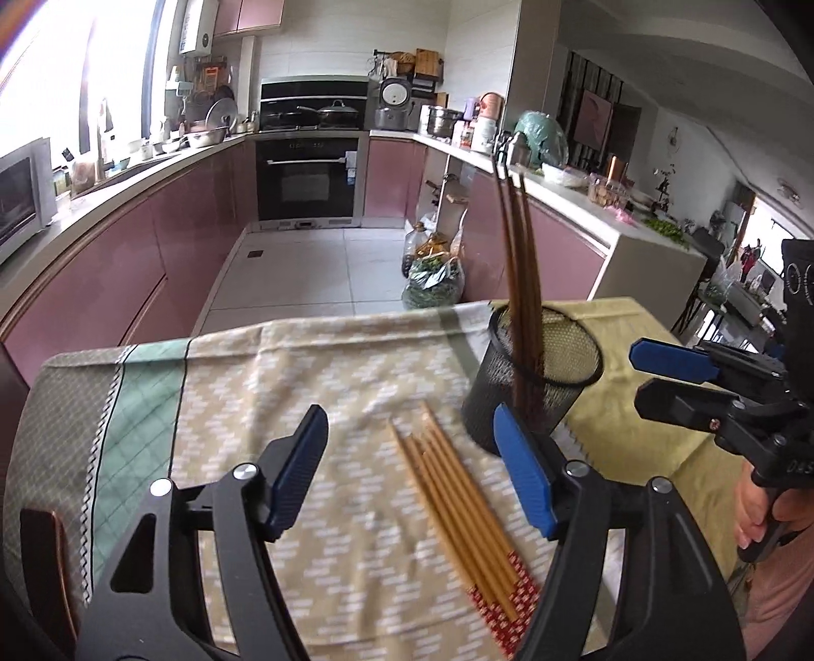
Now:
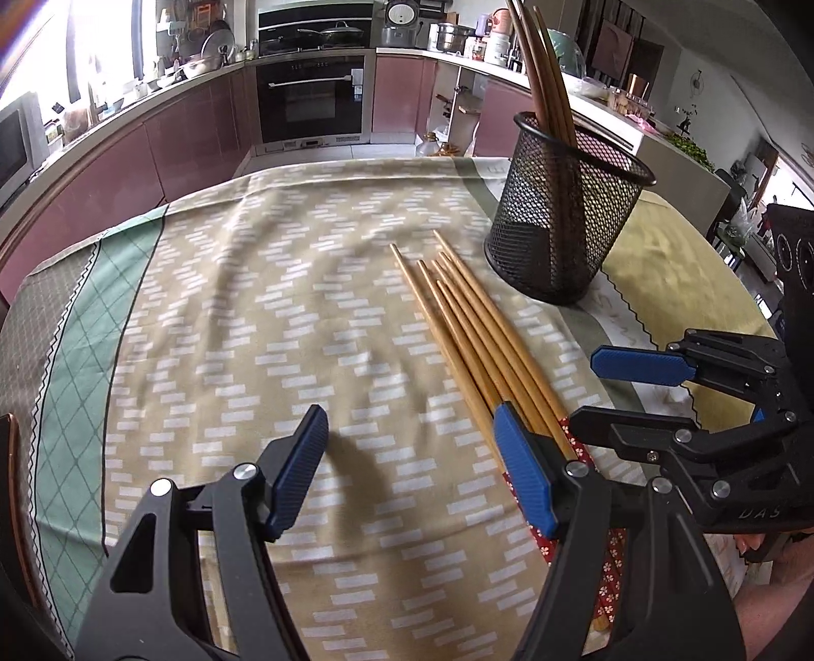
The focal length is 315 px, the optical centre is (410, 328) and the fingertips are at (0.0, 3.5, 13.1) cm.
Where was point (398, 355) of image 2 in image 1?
[395, 513]
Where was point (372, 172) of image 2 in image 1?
[368, 332]
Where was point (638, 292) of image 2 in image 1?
[593, 430]
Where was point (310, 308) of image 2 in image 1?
[328, 477]
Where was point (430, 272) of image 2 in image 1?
[418, 444]
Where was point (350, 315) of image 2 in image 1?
[359, 483]
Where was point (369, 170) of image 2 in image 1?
[365, 330]
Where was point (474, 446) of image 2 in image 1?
[448, 572]
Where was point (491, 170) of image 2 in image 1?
[472, 320]
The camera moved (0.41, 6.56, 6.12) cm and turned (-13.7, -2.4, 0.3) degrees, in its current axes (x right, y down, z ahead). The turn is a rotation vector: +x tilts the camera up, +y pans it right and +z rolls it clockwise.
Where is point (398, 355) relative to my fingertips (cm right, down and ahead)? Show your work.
Same point in image 1: (395, 513)
Lens distortion: too large to triangulate
Depth ≈ 15.0 cm
Right of the camera = (x - centre x) × depth / focal length = (398 - 410) × 15.0 / 315 = -0.6 cm
Down from the camera = (y - centre y) × depth / focal length = (355 - 328) × 15.0 / 315 = 1.3 cm
From the fingertips = (right, down, depth) - fingertips = (-0.6, 1.3, 15.0) - (0.0, 3.5, 13.1) = (-0.6, -2.2, 1.9) cm
Would the fingertips close on that exact spot? no
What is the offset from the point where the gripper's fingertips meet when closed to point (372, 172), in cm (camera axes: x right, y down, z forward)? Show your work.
Same point in image 1: (368, 332)
Lens distortion: too large to triangulate
Depth ≈ 24.8 cm
Right of the camera ≈ -3.3 cm
Down from the camera ≈ -13.6 cm
From the fingertips = (right, down, depth) - fingertips = (-3.3, -13.6, 24.8) - (0.0, 3.5, 13.1) = (-3.3, -17.1, 11.7) cm
Would the fingertips close on that exact spot? no
